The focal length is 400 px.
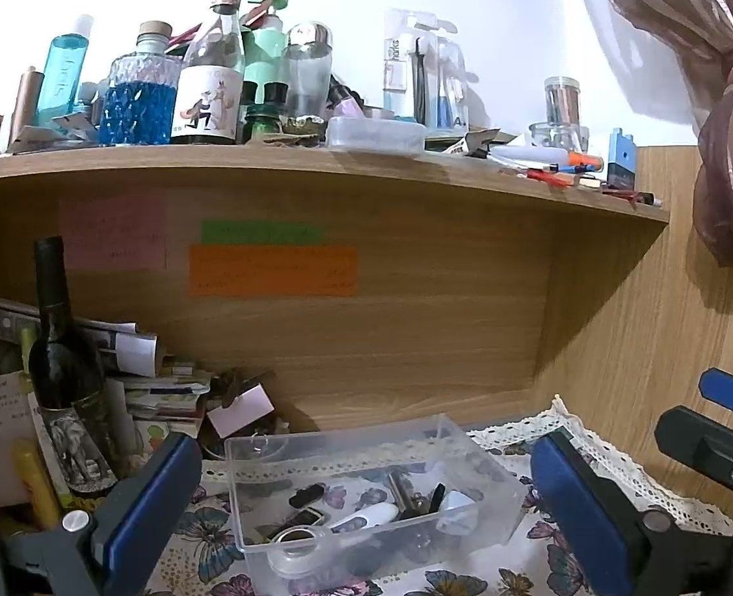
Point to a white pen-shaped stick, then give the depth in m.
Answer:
(367,517), 0.347 m

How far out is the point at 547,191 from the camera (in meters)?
0.311

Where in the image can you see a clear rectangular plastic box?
(497,504)

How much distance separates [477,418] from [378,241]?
0.334m

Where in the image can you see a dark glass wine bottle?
(65, 371)

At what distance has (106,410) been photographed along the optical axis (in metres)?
0.284

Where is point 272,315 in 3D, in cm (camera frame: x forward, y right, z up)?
(48.5, -11.7, -2.1)

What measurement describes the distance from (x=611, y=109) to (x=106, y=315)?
76.6cm

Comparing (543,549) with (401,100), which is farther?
(401,100)

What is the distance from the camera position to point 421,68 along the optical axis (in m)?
0.429

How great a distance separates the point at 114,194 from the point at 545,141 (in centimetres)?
51.8

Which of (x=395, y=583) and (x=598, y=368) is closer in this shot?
(x=395, y=583)

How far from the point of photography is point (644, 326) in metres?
0.413

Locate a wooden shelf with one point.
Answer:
(302, 162)

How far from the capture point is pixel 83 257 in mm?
394

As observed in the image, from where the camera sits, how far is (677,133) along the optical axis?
37.9cm

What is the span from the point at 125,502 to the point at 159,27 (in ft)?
1.088

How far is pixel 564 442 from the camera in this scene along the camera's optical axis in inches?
3.79

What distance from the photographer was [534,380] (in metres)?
0.624

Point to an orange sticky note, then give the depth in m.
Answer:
[273, 271], 0.475 m

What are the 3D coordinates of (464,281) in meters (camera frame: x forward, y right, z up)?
(0.555, 0.138, 0.024)

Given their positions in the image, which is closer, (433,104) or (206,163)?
(206,163)
